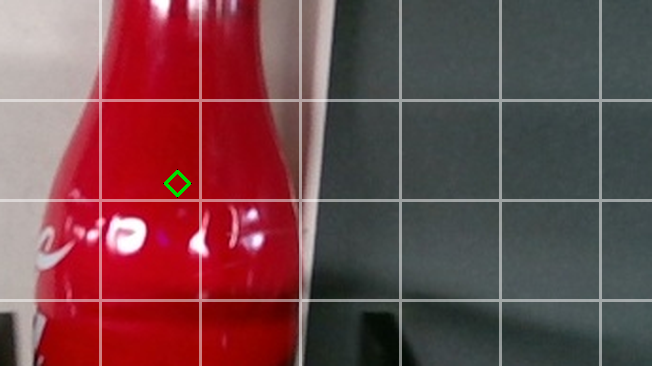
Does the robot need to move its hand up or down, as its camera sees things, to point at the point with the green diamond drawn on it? Up
